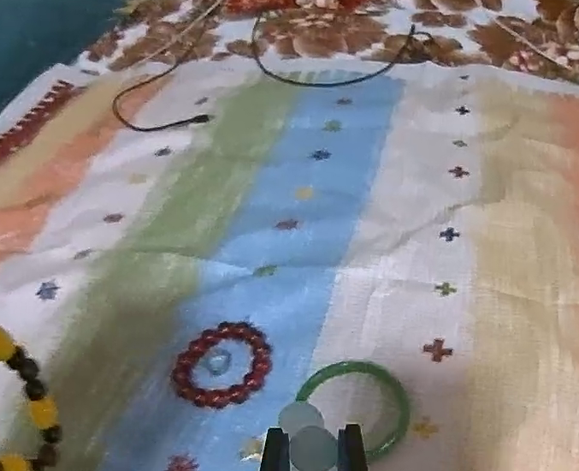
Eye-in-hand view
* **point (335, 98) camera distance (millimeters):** 644
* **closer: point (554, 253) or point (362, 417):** point (362, 417)
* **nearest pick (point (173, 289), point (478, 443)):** point (478, 443)
